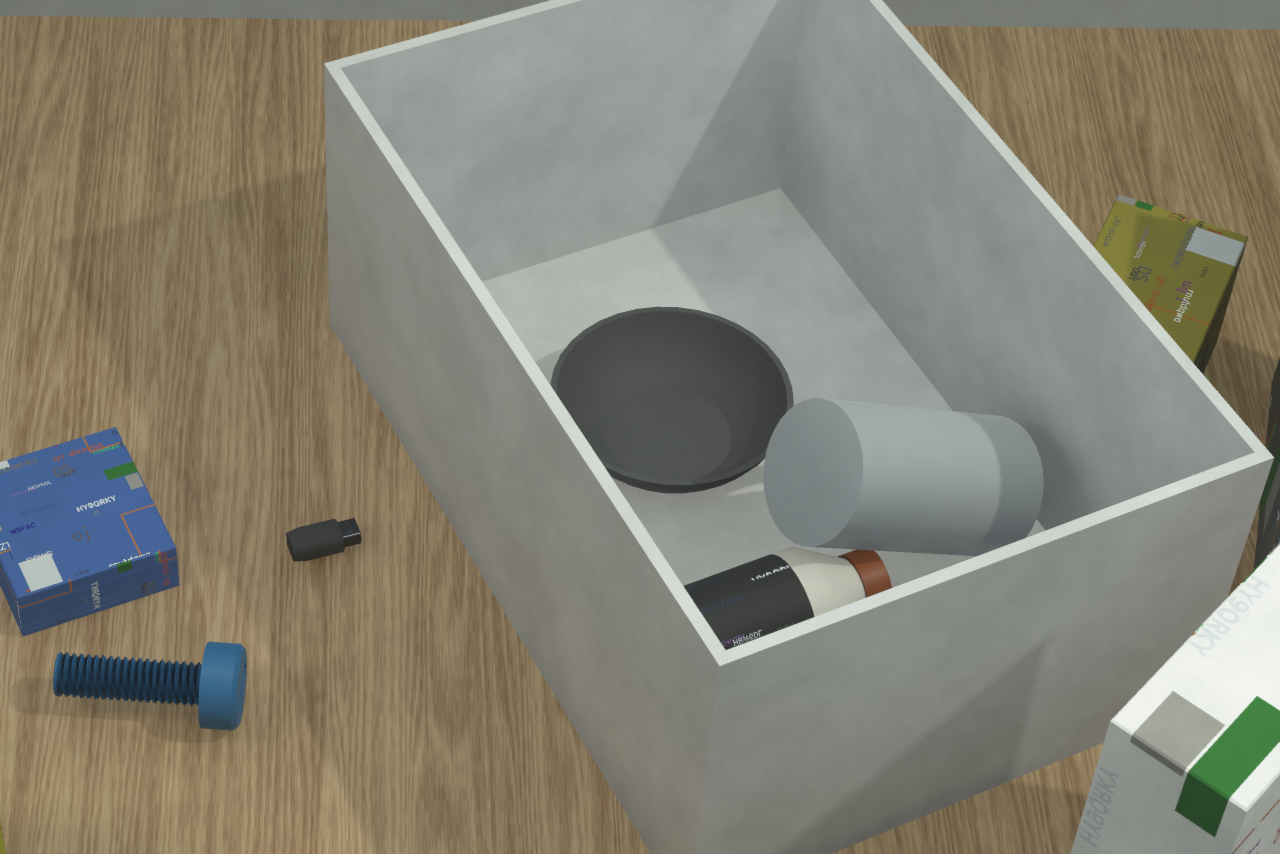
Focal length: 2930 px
* **the plug at pixel (322, 539) z-depth:** 4.4 feet.
* **front-most of the spot at pixel (401, 30), the box at pixel (79, 533):** The box at pixel (79, 533).
* **the mug at pixel (901, 478) depth estimate:** 4.2 feet.
* **camera-to-bowl at pixel (673, 397) distance:** 4.7 feet.
* **line length the bowl at pixel (673, 397) to the spot at pixel (365, 342):** 0.5 feet.
* **the spot at pixel (355, 38) camera distance:** 5.3 feet.
